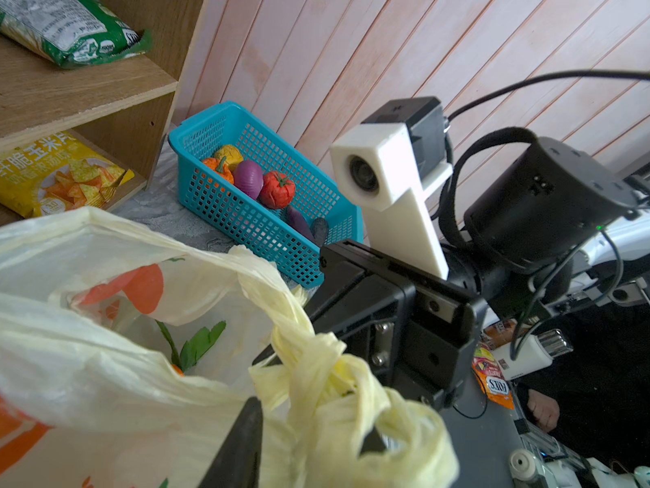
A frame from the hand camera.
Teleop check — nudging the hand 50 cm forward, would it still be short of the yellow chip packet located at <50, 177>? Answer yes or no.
No.

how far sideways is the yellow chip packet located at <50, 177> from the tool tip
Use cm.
27.9 to the left

